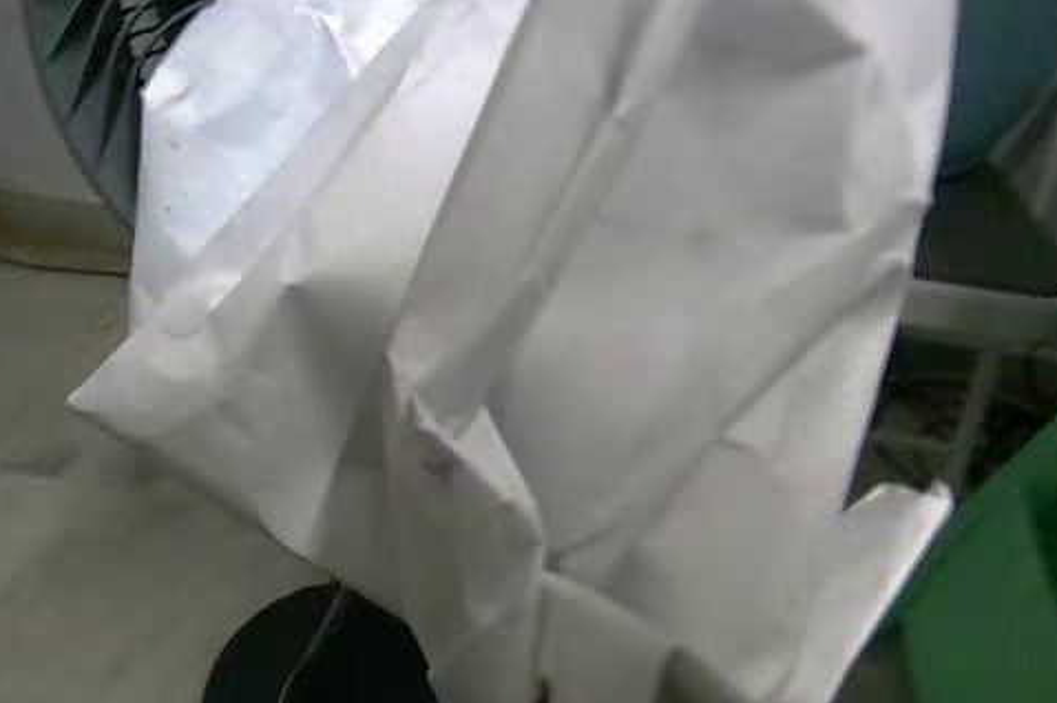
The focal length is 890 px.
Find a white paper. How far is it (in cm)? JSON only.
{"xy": [626, 242], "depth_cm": 5.8}
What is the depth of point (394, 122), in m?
0.07
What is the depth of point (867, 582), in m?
0.07
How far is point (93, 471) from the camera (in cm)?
102.3
